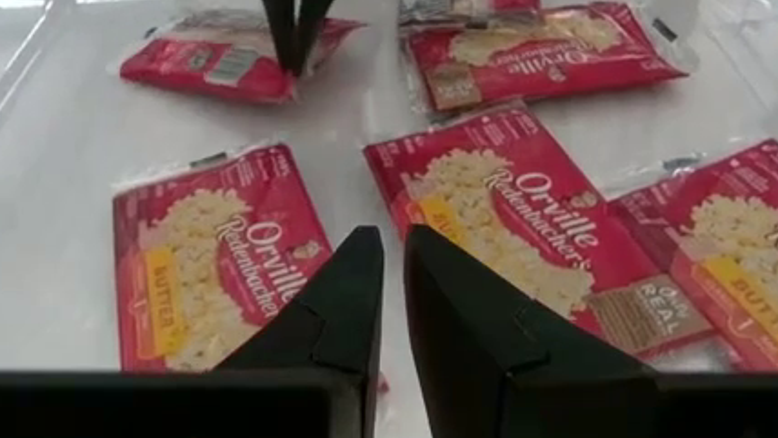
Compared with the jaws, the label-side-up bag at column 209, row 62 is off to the left.
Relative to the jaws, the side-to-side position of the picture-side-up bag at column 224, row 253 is 69 mm left.
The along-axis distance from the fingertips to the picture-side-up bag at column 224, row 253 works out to 166 mm.
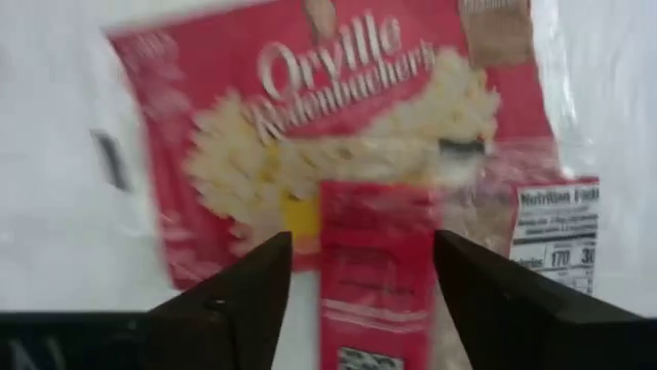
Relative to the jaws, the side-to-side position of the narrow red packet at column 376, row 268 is 5 mm right.
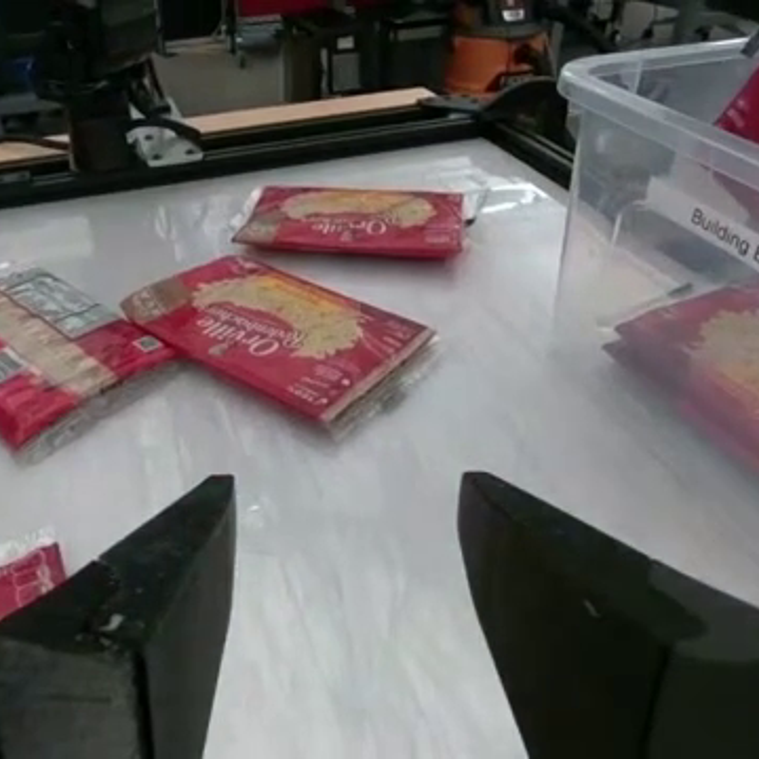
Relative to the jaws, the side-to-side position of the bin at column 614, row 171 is 135 mm right.
